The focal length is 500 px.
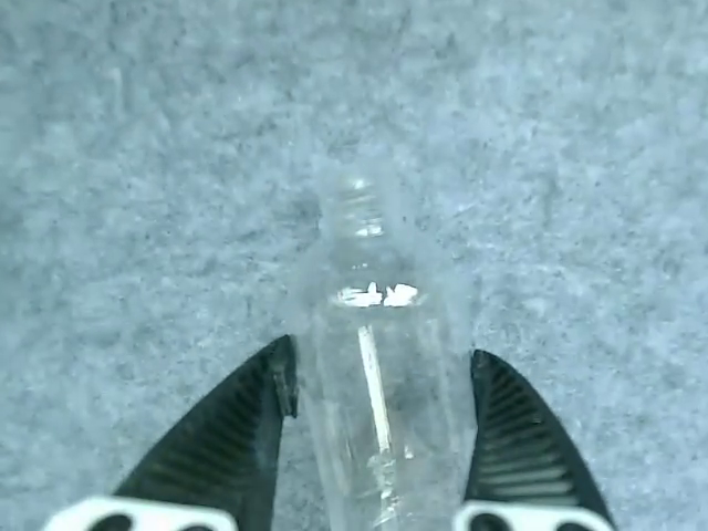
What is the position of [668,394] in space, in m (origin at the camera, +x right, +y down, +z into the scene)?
(0.087, 0.037, 0.144)

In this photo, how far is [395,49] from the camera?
0.394ft

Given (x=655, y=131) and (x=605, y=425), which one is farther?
(x=605, y=425)

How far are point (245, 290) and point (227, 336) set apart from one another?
0.048 feet

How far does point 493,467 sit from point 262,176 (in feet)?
0.283

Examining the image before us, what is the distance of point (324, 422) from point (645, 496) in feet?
0.333

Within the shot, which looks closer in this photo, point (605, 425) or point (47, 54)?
point (47, 54)

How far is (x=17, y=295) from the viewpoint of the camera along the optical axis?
136 millimetres

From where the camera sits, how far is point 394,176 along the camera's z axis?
5.04 inches

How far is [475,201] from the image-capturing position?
12.9 centimetres

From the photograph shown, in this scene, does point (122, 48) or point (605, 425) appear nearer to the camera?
point (122, 48)

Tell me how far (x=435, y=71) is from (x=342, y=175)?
34mm

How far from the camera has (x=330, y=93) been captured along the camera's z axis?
4.83 inches

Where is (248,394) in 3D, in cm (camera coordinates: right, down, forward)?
(-2.4, 2.7, 10.3)

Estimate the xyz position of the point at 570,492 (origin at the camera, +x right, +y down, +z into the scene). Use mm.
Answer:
(32, 36, 79)

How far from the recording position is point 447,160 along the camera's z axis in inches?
4.99

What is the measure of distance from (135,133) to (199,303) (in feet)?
0.153

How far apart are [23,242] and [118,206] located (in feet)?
0.093

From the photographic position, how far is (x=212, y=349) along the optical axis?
140mm

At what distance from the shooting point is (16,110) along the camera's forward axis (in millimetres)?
124

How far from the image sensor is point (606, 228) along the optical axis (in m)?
0.131
